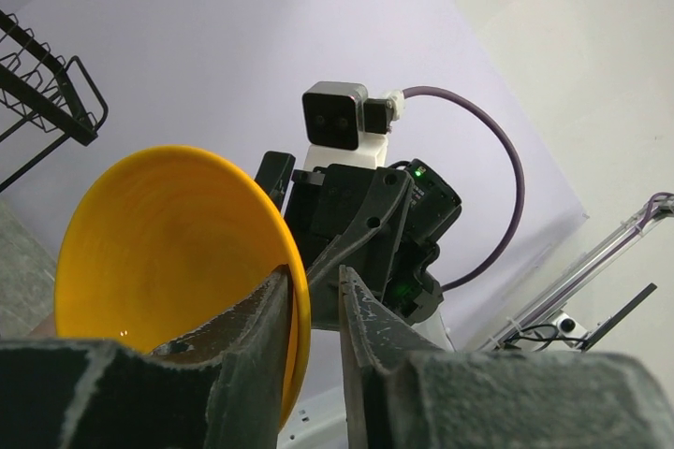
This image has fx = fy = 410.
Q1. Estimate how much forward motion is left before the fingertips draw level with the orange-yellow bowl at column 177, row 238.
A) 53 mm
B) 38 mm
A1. B) 38 mm

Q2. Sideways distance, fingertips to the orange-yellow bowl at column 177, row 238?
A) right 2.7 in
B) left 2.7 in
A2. B) left 2.7 in

